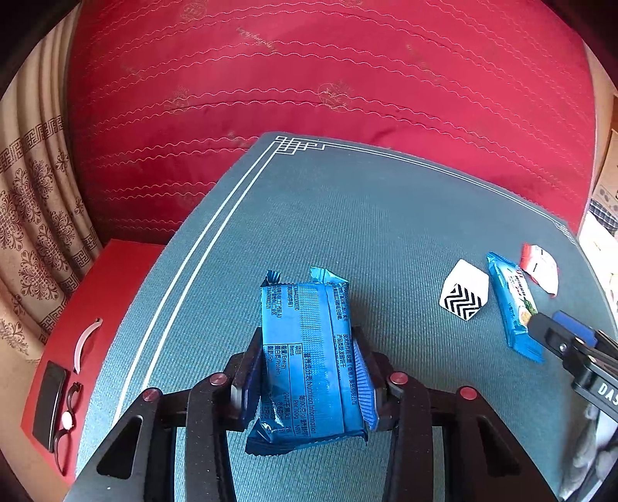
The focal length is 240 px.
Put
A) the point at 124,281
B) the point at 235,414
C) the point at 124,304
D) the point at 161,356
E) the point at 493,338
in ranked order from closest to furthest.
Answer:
the point at 235,414
the point at 161,356
the point at 493,338
the point at 124,304
the point at 124,281

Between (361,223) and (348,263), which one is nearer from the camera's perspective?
(348,263)

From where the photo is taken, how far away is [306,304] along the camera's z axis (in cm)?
11.7

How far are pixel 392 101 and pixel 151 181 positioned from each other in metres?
0.563

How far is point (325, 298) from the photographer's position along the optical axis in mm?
119

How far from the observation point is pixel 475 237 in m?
0.237

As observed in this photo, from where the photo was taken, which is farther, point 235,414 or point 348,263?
point 348,263

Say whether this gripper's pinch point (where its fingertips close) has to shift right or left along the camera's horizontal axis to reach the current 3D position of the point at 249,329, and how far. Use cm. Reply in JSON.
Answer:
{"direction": "left", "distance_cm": 4.0}

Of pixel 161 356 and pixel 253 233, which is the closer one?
pixel 161 356

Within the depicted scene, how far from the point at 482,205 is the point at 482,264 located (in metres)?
0.156

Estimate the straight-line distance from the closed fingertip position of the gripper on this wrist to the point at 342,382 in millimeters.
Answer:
40

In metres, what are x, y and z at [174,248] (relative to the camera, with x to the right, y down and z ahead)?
(-0.122, -0.021, 0.188)

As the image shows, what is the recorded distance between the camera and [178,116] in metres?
0.357

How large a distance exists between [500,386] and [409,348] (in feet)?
0.299

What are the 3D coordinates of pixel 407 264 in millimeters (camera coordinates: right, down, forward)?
(86, -7, 199)

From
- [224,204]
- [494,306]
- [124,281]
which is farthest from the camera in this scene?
[124,281]

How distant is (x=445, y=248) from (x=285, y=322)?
0.625 ft

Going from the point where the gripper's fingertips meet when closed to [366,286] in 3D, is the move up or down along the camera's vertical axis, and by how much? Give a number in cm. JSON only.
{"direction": "up", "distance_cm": 2.4}

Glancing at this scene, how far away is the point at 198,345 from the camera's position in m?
0.137

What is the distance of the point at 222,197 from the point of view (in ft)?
0.793

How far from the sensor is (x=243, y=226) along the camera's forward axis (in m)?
0.213

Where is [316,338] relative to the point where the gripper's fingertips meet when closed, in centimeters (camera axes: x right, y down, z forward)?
(0.3, -0.4, -2.5)

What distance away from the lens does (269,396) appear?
0.297 ft

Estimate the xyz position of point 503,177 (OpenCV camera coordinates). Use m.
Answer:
(0.452, -0.222, 0.391)

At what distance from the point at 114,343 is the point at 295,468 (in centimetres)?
14.9

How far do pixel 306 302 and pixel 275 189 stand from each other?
181 millimetres

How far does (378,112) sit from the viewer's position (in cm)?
37.0
